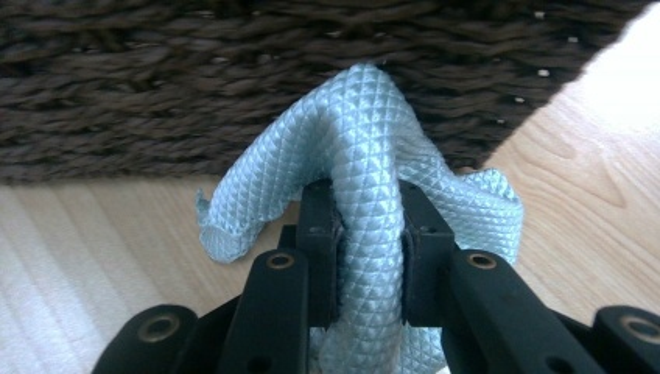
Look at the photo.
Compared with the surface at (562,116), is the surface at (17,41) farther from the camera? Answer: no
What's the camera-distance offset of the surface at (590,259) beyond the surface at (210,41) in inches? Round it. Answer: 2 inches
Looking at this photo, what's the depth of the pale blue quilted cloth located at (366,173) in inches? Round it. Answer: 3 inches
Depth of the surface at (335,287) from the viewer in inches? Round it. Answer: 3 inches
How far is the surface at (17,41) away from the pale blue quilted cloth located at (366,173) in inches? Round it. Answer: 3 inches
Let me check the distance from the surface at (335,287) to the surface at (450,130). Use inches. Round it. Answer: 2 inches
